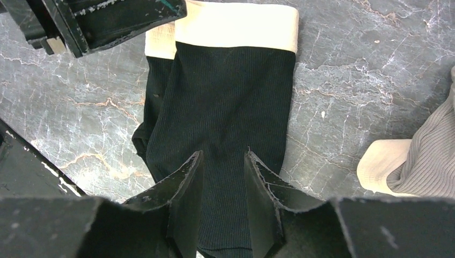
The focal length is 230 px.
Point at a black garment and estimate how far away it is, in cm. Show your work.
Position in the image: (226, 95)
Endpoints: (133, 139), (283, 157)
Size in the image = √((283 − 133)² + (157 − 139)²) = 151 px
Real size ≈ 14.8 cm
Depth = focal length × real size ÷ size in the image = 230 × 14.8 ÷ 151 = 22.5 cm
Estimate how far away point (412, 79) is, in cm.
19.1
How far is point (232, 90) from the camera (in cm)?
21.2
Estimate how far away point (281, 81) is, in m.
0.205
